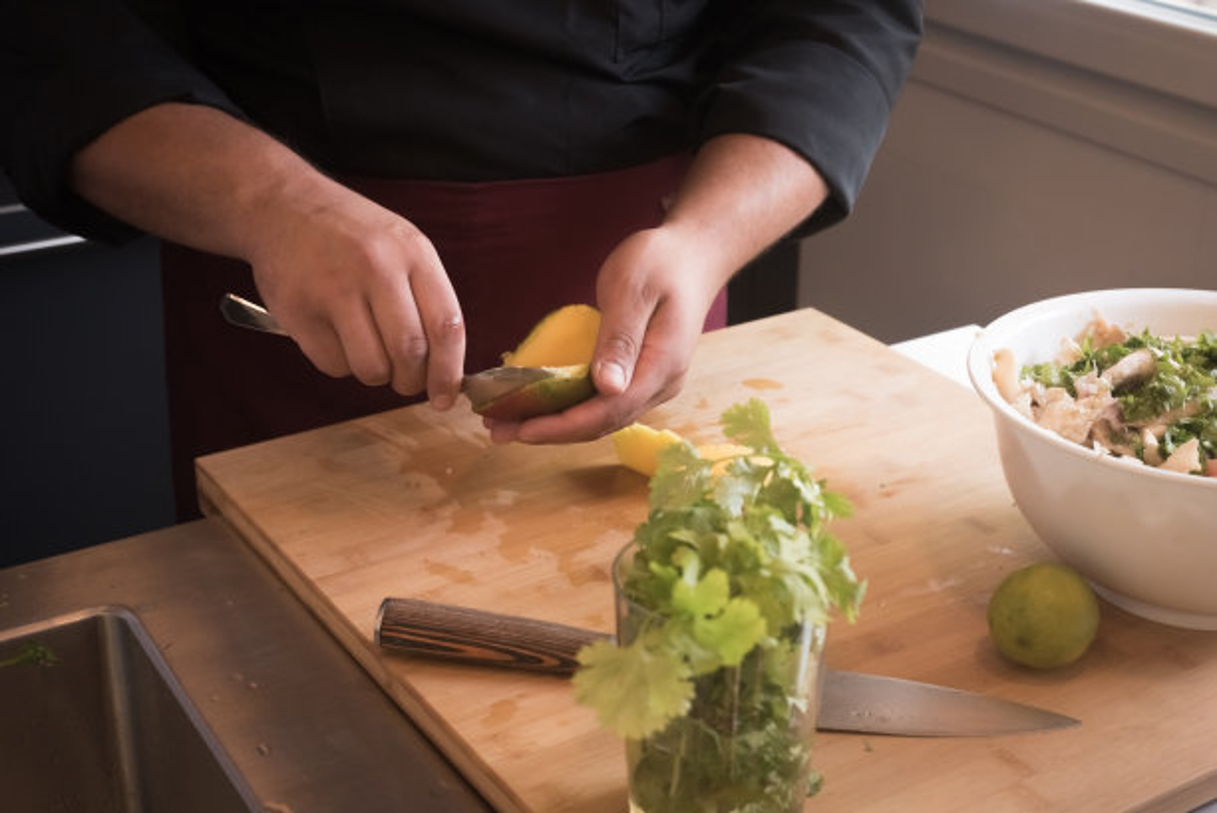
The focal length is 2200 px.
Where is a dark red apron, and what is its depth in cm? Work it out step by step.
Location: (478, 257)
Edges: (172, 396), (685, 169)
Apparent size = √((685 - 172)² + (396 - 169)²) = 561 px
Real size ≈ 35.0 cm
Distance = focal length · real size / apparent size = 2200 · 35.0 / 561 = 137.3 cm
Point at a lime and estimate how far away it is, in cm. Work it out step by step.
Location: (1043, 615)
Edges: (989, 625), (1096, 607)
Apparent size = √((1096 - 989)² + (625 - 607)²) = 109 px
Real size ≈ 5.0 cm
Distance = focal length · real size / apparent size = 2200 · 5.0 / 109 = 100.9 cm
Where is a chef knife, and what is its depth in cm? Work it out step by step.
Location: (836, 700)
Edges: (376, 623), (1074, 724)
Apparent size = √((1074 - 376)² + (724 - 623)²) = 705 px
Real size ≈ 32.3 cm
Distance = focal length · real size / apparent size = 2200 · 32.3 / 705 = 100.8 cm
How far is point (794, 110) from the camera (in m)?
1.266
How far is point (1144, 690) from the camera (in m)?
1.013
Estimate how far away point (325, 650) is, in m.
1.058
